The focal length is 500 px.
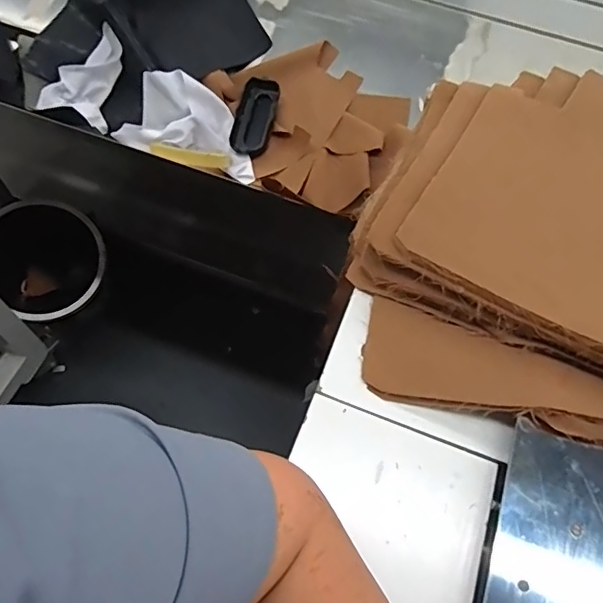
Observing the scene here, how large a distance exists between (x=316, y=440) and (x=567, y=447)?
185 mm

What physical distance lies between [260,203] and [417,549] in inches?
40.66

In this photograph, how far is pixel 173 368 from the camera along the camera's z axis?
129.4cm

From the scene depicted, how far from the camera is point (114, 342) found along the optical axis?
1.244 metres

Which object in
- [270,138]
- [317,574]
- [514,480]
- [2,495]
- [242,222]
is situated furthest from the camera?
[242,222]

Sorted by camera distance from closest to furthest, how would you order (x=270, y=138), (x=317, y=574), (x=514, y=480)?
1. (x=317, y=574)
2. (x=514, y=480)
3. (x=270, y=138)

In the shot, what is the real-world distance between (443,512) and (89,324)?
1.061 m

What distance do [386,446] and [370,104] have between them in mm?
519

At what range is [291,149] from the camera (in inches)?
27.10

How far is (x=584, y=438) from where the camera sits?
368 mm

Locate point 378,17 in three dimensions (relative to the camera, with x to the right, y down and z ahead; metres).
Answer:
(0.111, -0.410, 0.722)

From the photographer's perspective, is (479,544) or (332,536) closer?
(332,536)

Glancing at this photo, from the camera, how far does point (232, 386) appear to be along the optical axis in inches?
52.24

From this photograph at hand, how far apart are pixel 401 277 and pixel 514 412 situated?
135 millimetres

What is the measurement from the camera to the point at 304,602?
26.4 centimetres

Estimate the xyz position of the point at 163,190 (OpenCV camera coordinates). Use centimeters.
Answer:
(-33.8, -27.2, 122.3)

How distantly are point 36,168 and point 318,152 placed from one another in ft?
3.401

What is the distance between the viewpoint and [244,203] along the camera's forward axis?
4.162ft

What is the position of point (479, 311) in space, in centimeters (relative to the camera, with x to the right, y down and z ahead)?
(14.1, 0.8, 39.7)

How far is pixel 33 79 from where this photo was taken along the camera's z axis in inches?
29.09

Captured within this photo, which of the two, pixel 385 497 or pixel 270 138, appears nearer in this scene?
pixel 385 497

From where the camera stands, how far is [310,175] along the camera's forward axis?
669mm

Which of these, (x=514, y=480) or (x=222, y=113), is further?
(x=222, y=113)
